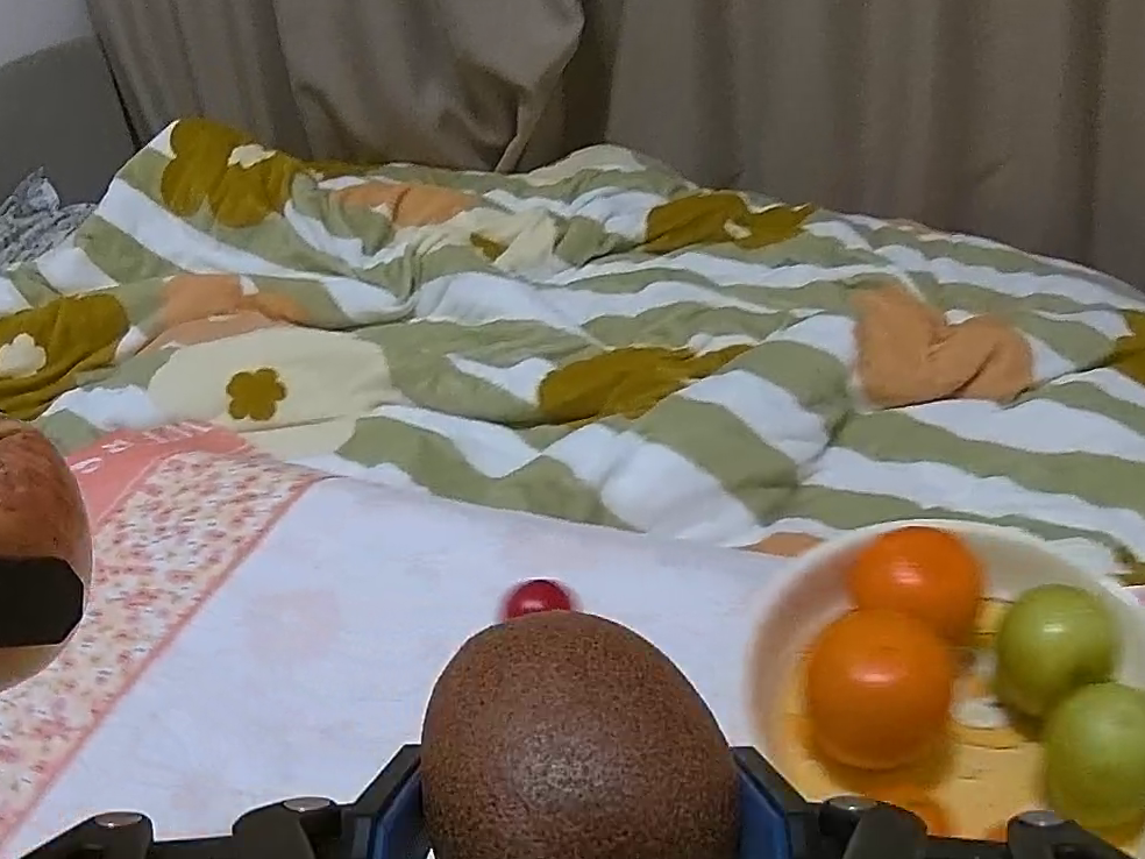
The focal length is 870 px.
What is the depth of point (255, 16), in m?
1.306
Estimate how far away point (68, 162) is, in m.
1.372
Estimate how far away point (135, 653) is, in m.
0.377
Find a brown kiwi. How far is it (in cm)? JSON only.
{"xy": [576, 774], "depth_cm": 11.3}
